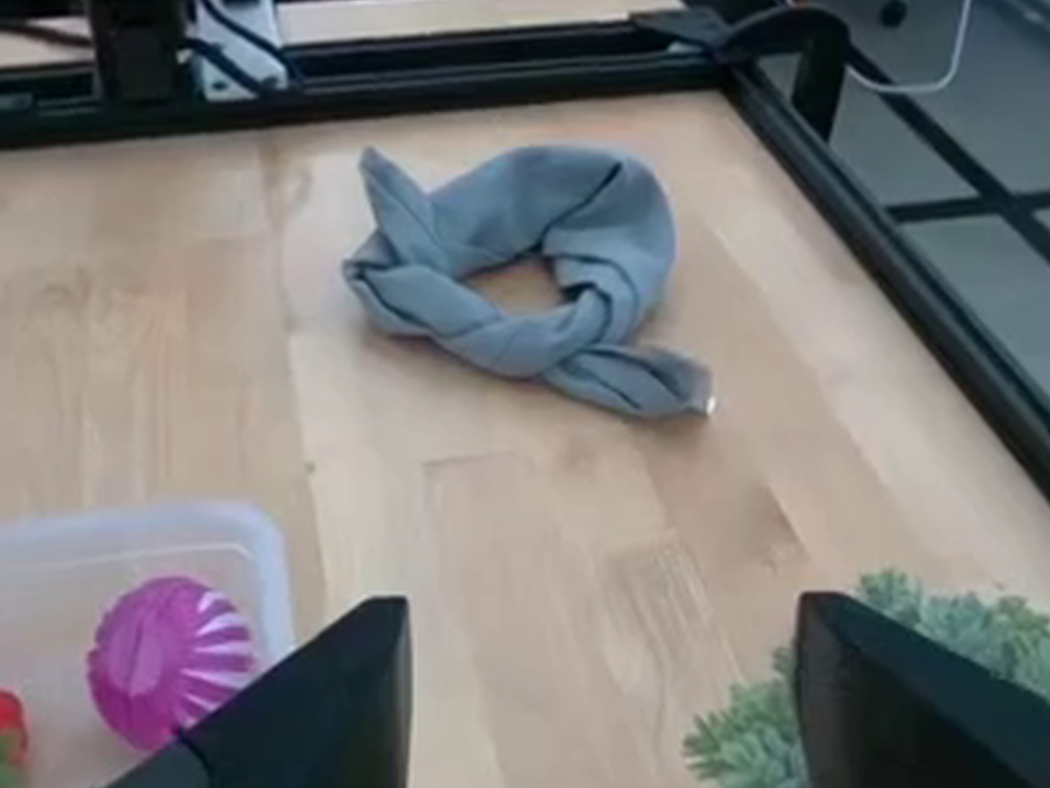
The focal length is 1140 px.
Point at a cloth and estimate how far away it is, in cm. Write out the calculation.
Position in the image: (561, 201)
Edge pixels: (348, 281), (663, 281)
Size in pixels = 663 − 348 = 315 px
Physical size ≈ 14.9 cm
Distance from the camera = focal length × physical size / size in pixels = 1140 × 14.9 / 315 = 53.9 cm
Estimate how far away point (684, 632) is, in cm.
41.9
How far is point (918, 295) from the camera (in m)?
0.56
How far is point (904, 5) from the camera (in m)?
2.97
